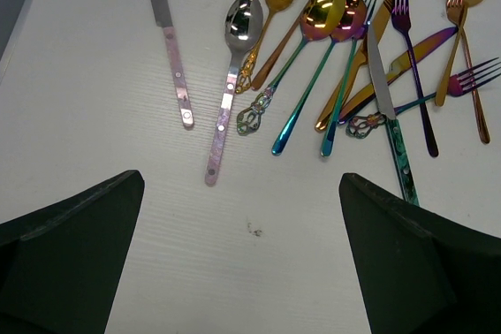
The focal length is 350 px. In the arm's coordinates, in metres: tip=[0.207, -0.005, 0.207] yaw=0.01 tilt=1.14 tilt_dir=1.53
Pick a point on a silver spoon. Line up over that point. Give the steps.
Silver spoon: pixel (244, 19)
Spot straight below the gripper: (223, 207)
Gap right in the picture ≈ 0.015 m
Gap up in the picture ≈ 0.194 m
Picture right, in the arm's axes = (cos(yaw), sin(yaw)) = (cos(0.01), sin(0.01)) = (1.000, 0.010)
Picture up, in the arm's axes = (-sin(yaw), cos(yaw)) = (-0.010, 1.000)
Move = gap right × picture right + gap up × picture up = 0.015 × (1.000, 0.010) + 0.194 × (-0.010, 1.000) = (0.013, 0.194) m
Goal = tip + move = (0.207, -0.005) + (0.013, 0.194) = (0.220, 0.189) m
Length of the move = √(0.013² + 0.194²) = 0.194 m
Lined up to begin with (within 0.02 m)? 0.194 ≥ 0.02, so no
